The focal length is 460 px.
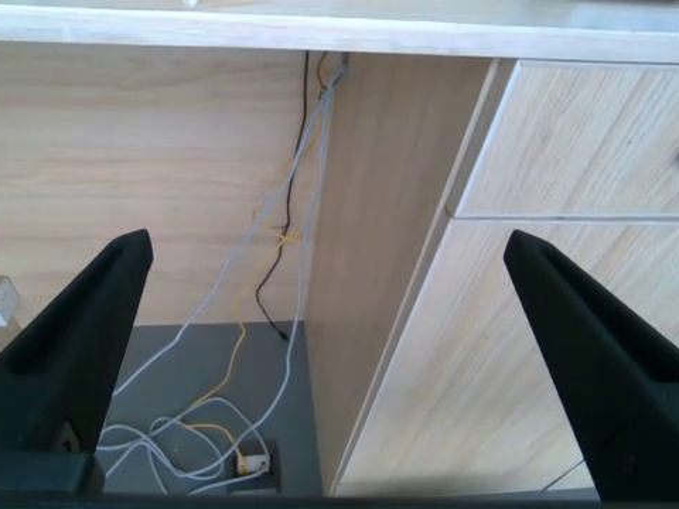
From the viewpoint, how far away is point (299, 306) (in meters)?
1.204

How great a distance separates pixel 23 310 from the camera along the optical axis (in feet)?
3.600

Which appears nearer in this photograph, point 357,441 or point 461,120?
point 461,120

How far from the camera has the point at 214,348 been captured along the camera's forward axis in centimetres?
116.4

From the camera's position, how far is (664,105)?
1.072ft

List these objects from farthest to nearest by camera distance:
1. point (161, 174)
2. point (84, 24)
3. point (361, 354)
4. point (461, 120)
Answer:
point (161, 174), point (361, 354), point (461, 120), point (84, 24)

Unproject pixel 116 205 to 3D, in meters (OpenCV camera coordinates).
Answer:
(-0.445, -0.095, 0.923)

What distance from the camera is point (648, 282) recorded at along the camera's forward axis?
1.552 feet

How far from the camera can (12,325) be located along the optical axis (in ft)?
3.550

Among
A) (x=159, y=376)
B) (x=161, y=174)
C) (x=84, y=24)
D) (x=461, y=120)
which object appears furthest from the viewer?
(x=159, y=376)

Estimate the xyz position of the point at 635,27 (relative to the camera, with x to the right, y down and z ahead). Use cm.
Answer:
(16.5, -12.7, 28.7)

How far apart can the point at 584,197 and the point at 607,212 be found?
0.032 meters

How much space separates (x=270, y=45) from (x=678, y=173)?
0.310m

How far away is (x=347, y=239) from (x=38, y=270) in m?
0.742

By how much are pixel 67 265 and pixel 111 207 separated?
211 mm

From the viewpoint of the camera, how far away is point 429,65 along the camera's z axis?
415 millimetres

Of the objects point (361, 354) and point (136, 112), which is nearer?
point (361, 354)

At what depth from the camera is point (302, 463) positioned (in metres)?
1.019

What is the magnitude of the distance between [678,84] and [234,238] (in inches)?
32.73

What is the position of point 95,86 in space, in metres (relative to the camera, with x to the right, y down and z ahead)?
(-0.399, -0.274, 0.758)

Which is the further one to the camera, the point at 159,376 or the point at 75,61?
the point at 159,376

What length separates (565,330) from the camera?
11.2 cm

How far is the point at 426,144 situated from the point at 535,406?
0.416m
